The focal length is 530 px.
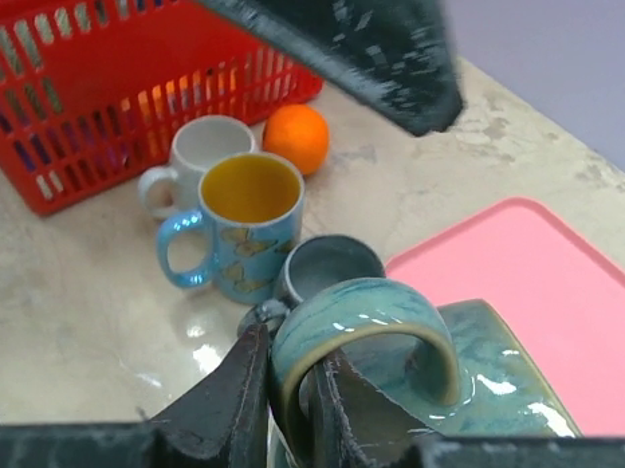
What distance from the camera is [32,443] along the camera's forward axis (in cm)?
3.2

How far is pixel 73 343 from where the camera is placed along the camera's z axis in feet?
1.48

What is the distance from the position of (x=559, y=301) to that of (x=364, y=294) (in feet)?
1.50

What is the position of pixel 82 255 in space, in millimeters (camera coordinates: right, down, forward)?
(-228, 21, 514)

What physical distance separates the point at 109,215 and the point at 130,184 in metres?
0.05

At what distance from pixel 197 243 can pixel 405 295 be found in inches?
17.01

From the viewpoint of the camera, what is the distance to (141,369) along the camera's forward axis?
0.44 m

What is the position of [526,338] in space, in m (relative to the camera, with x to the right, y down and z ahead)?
(0.196, 0.096, 0.482)

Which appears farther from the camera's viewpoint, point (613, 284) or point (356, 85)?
point (613, 284)

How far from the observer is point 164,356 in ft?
1.48

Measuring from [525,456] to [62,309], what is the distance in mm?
508

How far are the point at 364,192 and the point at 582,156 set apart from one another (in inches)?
11.13

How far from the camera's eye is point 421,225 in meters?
0.57

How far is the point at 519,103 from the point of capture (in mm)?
718

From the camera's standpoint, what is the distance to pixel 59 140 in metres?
0.48

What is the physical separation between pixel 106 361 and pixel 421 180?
1.267ft

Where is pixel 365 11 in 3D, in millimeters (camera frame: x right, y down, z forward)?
(9, -39, 97)

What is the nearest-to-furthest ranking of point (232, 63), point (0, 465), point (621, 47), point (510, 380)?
point (0, 465) → point (510, 380) → point (232, 63) → point (621, 47)

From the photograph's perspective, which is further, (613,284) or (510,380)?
(613,284)

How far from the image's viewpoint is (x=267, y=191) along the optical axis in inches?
18.36

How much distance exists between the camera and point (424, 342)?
12.7cm

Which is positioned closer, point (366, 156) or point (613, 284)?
point (613, 284)

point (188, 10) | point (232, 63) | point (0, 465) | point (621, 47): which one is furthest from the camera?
point (621, 47)
